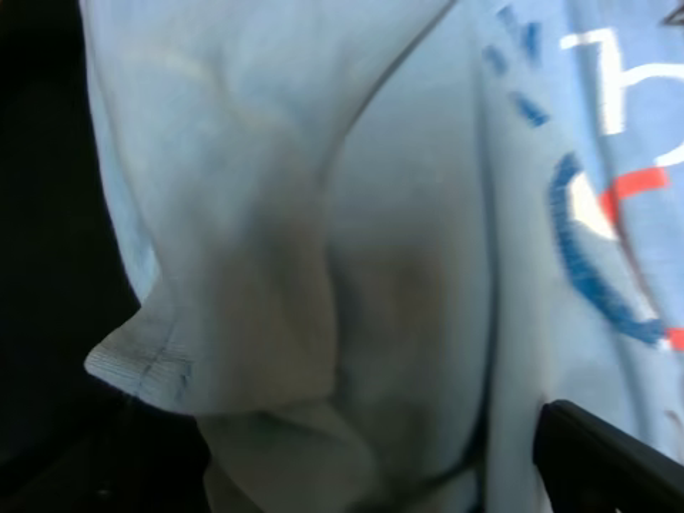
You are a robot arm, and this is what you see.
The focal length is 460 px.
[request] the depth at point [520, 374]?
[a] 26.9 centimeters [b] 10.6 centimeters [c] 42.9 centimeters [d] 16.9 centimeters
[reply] b
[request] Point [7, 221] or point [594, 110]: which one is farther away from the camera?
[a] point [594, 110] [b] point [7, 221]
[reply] a
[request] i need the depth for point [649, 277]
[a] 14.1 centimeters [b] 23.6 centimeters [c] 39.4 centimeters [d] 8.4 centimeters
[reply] a
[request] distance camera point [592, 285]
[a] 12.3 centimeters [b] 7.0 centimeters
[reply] a
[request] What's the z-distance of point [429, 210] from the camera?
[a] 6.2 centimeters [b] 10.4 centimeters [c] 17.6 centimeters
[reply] b
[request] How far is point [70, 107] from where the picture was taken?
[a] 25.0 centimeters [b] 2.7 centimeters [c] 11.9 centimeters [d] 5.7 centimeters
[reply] c
